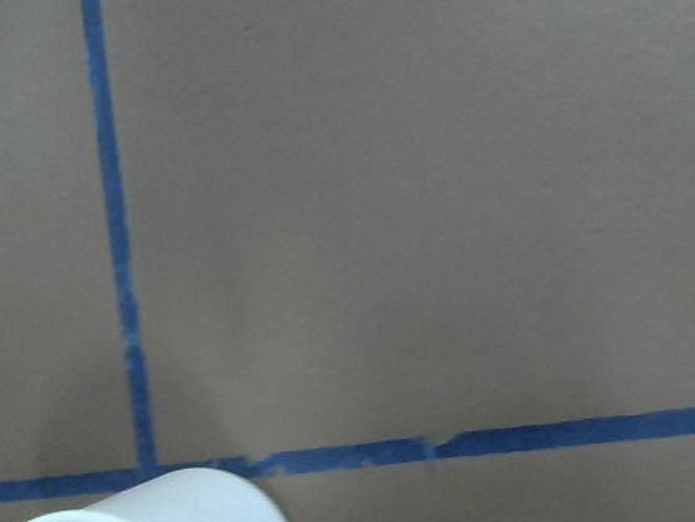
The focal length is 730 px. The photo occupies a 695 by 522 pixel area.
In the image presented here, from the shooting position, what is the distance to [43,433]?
0.334 metres

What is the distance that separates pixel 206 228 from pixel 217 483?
4.23 inches

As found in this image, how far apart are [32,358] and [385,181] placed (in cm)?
18.3

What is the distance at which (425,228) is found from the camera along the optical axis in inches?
11.42

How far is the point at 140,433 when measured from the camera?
1.051 feet

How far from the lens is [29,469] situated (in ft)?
1.099

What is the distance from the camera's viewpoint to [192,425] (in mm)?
314

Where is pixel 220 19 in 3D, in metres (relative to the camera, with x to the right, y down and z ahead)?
(-0.055, -0.104, 0.321)

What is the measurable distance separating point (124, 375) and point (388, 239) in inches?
5.24

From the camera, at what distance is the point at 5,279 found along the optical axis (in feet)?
1.128

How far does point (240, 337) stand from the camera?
31.0cm

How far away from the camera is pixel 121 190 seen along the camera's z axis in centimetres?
32.9

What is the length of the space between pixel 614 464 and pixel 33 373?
255 mm

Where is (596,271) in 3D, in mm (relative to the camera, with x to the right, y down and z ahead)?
(94, 4, 270)

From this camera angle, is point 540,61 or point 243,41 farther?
point 243,41

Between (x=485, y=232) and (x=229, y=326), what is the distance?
0.115 meters

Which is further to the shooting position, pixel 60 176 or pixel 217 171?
pixel 60 176

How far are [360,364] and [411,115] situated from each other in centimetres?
10.3

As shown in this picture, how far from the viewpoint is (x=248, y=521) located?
0.270 metres

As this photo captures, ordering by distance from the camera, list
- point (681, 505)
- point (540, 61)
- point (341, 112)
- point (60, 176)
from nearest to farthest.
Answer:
point (681, 505) < point (540, 61) < point (341, 112) < point (60, 176)

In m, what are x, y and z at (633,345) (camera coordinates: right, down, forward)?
(0.106, 0.032, 0.265)

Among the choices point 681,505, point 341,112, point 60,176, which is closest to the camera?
point 681,505

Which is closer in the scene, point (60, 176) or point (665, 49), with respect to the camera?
point (665, 49)
